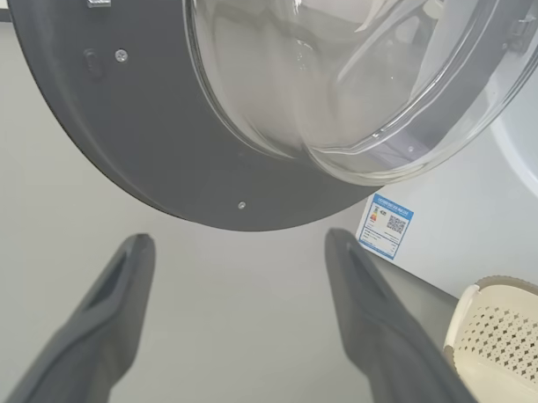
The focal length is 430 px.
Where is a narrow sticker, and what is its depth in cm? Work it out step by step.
Pixel: (382, 230)
Opposite edges: (366, 218), (404, 236)
Size in the image = √((404 − 366)² + (236 − 218)²) = 42 px
True size ≈ 6.2 cm
Distance = focal length × true size ÷ size in the image = 430 × 6.2 ÷ 42 = 63.5 cm
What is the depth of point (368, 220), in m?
0.68
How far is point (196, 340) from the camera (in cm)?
56.7
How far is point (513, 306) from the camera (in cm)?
54.0
